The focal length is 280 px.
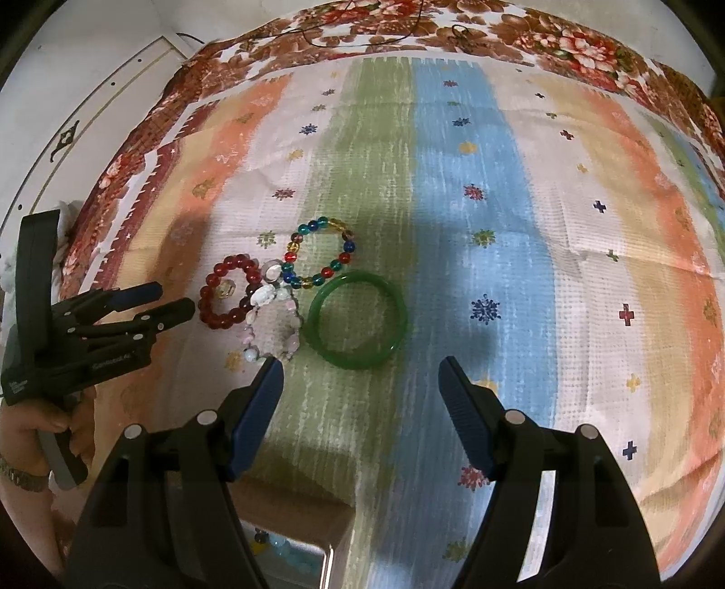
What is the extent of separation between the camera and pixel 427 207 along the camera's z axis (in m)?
0.233

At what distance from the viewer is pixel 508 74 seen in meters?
0.314

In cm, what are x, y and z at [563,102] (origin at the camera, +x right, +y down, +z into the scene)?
(31.6, -29.9, 27.1)

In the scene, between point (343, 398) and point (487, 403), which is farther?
point (343, 398)

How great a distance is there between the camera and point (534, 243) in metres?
0.199

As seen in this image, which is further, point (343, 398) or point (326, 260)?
point (326, 260)

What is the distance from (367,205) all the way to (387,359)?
0.139 meters

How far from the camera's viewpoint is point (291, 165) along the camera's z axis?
28.7cm

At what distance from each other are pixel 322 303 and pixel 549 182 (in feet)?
0.824

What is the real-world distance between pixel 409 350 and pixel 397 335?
0.047 ft

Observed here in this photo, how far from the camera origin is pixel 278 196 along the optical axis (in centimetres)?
27.1

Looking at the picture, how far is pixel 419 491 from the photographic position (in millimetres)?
149

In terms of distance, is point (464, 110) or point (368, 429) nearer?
point (368, 429)

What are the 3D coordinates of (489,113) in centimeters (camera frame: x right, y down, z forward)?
(16.3, -23.0, 27.4)

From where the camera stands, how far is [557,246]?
0.639 ft

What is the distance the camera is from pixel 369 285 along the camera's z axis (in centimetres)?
21.5

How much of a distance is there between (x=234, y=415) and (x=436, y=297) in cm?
16.1
